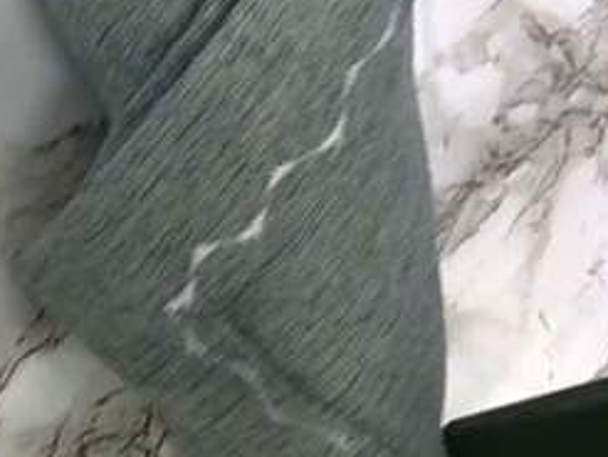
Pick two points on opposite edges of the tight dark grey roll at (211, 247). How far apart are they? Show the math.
Real size ≈ 7.4 cm
Edge pixels: (18, 270), (431, 222)
Size in the image = √((431 − 18)² + (270 − 222)²) = 416 px
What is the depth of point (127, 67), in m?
0.15
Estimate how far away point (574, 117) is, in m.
0.32
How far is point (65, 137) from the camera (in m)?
0.17
